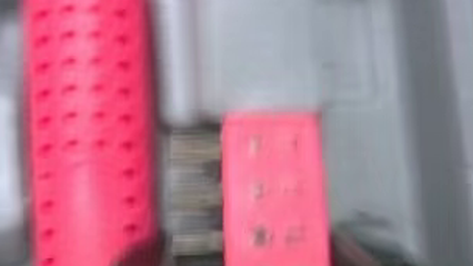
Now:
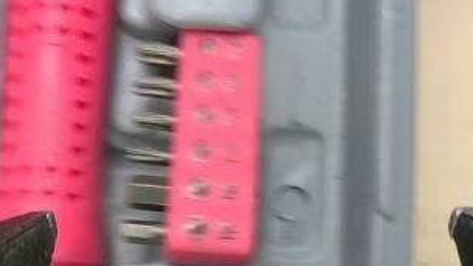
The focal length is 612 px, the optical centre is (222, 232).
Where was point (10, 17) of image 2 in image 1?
[30, 131]
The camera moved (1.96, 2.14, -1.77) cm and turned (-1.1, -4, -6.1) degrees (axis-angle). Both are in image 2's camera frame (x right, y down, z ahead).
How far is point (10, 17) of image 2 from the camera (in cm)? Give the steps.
Same point in image 1: (30, 131)
Lens distortion: small
Without the rotation = (30, 131) rotated by (1.1, 4, 6.1) degrees = (87, 104)
Shift in y = 104 - 17 = 87 px
Pixels from centre = 104 - 232 = -128 px
Depth = (focal length * move down - pixels from centre * move ahead) / shift = (612 * 2.14 - (-128) * (-1.77)) / 87 = (1309.68 - 226.56) / 87 = 1083.12 / 87 = 12.4 cm
